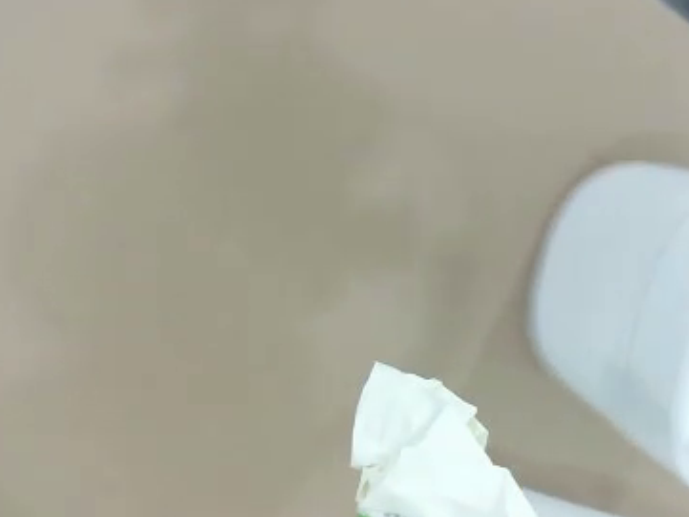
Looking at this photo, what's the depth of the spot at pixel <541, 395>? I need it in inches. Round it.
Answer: about 14 in
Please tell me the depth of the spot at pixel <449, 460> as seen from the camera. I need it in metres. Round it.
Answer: about 0.13 m
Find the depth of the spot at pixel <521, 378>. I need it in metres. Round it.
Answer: about 0.36 m
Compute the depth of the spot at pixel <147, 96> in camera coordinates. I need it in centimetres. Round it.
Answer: about 30 cm
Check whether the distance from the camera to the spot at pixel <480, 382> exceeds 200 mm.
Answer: yes
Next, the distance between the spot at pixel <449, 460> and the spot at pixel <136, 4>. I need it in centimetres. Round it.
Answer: about 25 cm
